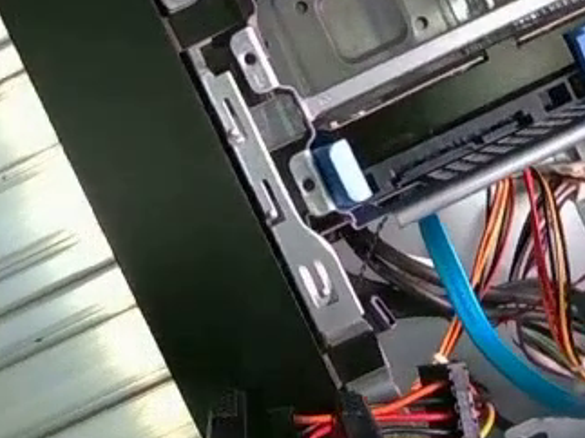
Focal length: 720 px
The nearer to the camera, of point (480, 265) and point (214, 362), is point (214, 362).
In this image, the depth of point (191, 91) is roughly 16.9 cm.
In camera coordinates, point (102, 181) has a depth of 17.1 cm.
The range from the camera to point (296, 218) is 17.8 cm.
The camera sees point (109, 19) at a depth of 16.6 cm.
